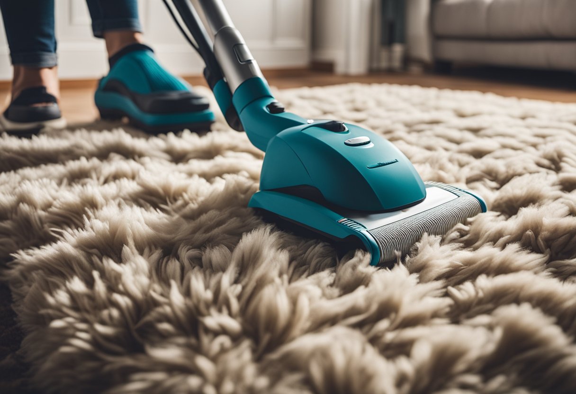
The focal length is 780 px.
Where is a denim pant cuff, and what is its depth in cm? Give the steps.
Location: (115, 26)
Endpoints: (92, 28), (140, 24)
Span in pixels = √((140 − 92)² + (28 − 24)²) = 48 px
Physical span ≈ 10.9 cm
Depth = focal length × physical span / span in pixels = 780 × 10.9 / 48 = 177.1 cm
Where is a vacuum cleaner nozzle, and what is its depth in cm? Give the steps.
Location: (356, 190)
Endpoints: (264, 162), (484, 210)
Span in pixels = √((484 − 264)² + (210 − 162)²) = 225 px
Physical span ≈ 29.9 cm
Depth = focal length × physical span / span in pixels = 780 × 29.9 / 225 = 103.7 cm
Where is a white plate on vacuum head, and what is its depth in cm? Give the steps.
Location: (404, 213)
Endpoints: (344, 216), (454, 194)
Span in pixels = √((454 − 344)² + (216 − 194)²) = 112 px
Physical span ≈ 14.9 cm
Depth = focal length × physical span / span in pixels = 780 × 14.9 / 112 = 103.8 cm
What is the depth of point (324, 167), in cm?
103.5
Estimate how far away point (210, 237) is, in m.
1.077
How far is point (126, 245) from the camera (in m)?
1.039
